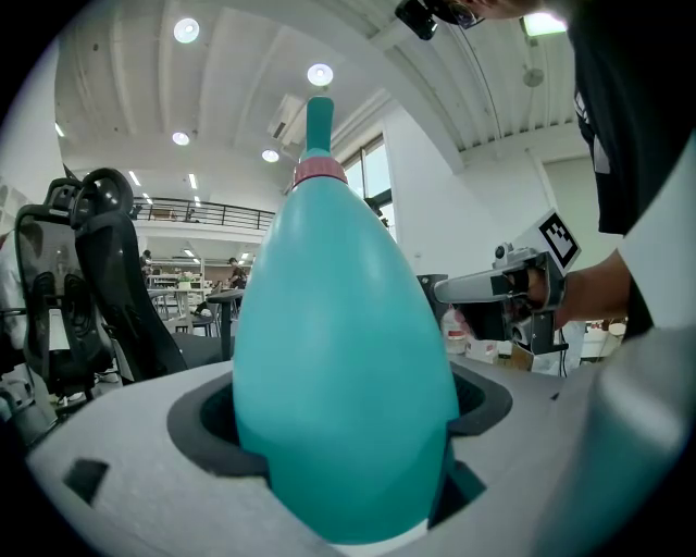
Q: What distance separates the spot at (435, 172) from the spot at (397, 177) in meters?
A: 0.76
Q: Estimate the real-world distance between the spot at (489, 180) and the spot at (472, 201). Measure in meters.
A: 0.41
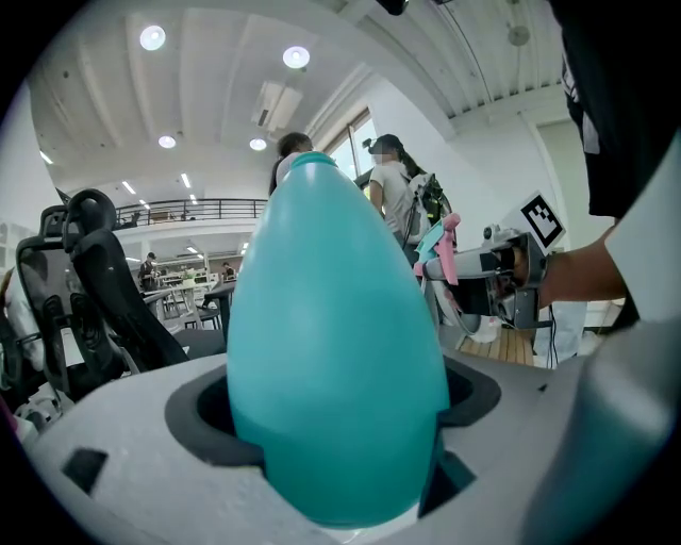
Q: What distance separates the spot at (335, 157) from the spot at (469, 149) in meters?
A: 3.82
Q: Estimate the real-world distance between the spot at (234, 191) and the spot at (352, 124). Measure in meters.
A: 4.44
